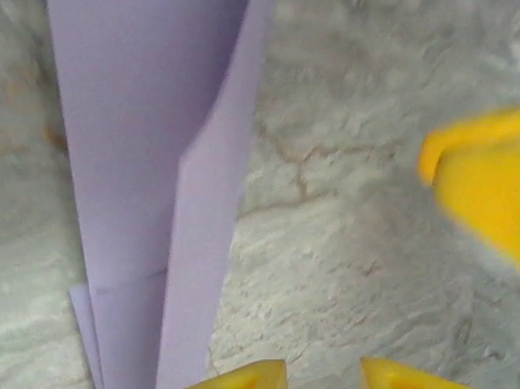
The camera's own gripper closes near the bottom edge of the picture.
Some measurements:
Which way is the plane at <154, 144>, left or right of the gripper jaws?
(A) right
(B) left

B

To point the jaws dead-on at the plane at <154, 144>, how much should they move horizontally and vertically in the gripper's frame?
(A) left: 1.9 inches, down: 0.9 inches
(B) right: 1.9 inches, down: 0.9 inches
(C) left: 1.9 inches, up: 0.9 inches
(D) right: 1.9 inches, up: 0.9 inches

C

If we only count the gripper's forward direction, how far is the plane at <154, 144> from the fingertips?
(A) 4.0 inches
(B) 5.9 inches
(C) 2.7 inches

C

